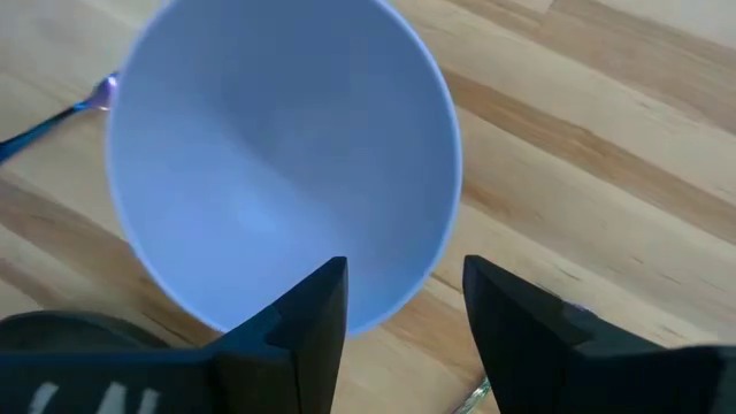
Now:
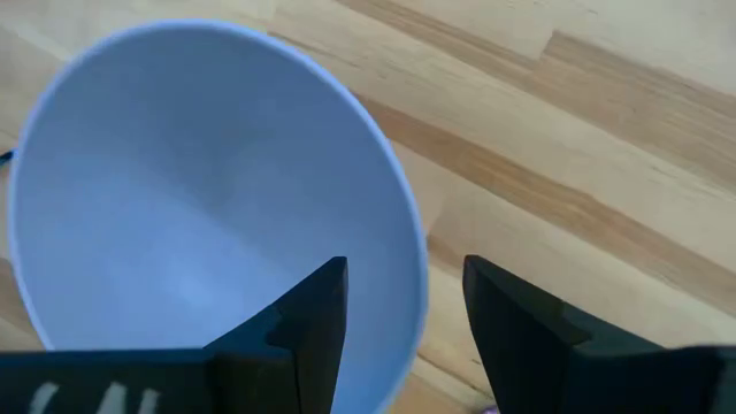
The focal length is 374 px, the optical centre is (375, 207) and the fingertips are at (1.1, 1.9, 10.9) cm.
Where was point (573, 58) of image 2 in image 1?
[574, 11]
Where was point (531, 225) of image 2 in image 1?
[540, 159]
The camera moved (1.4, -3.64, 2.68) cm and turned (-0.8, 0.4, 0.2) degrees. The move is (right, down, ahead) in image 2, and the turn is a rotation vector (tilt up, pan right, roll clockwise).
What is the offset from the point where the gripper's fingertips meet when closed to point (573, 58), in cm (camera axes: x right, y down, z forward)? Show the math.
Match in image 1: (574, 11)
Lens distortion: small
Corrected for the turn = (574, 11) rotated by (0.8, -0.4, -0.2) degrees = (571, 4)
Parallax in y = 4 - 58 = -54 px
Pixels from centre = 4 - 207 = -203 px
Depth = (focal length * move down - pixels from centre * move ahead) / parallax = (374 * (-3.64) - (-203) * 2.68) / (-54) = (-1361.36 - (-544.04)) / (-54) = -817.32 / (-54) = 15.1 cm
Right of the camera = (x - centre x) * depth / focal length = (573 - 375) * 15.1 / 374 = 8.0 cm
Down from the camera = (y - centre y) * depth / focal length = (58 - 207) * 15.1 / 374 = -6.0 cm
From the fingertips = (right, down, depth) - fingertips = (8.0, -6.0, 15.1) - (1.1, 1.9, 10.9) = (6.9, -7.9, 4.2) cm
Between the fingers? no
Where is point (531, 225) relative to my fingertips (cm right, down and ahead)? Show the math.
Match in image 1: (540, 159)
Lens distortion: small
Corrected for the turn = (540, 159) rotated by (0.8, -0.4, -0.2) degrees = (537, 153)
Parallax in y = 153 - 225 = -72 px
Pixels from centre = 153 - 207 = -54 px
Depth = (focal length * move down - pixels from centre * move ahead) / parallax = (374 * (-3.64) - (-54) * 2.68) / (-72) = (-1361.36 - (-144.72)) / (-72) = -1216.64 / (-72) = 16.9 cm
Right of the camera = (x - centre x) * depth / focal length = (531 - 375) * 16.9 / 374 = 7.0 cm
Down from the camera = (y - centre y) * depth / focal length = (225 - 207) * 16.9 / 374 = 0.8 cm
From the fingertips = (right, down, depth) - fingertips = (7.0, 0.8, 16.9) - (1.1, 1.9, 10.9) = (5.9, -1.1, 6.0) cm
Between the fingers? no
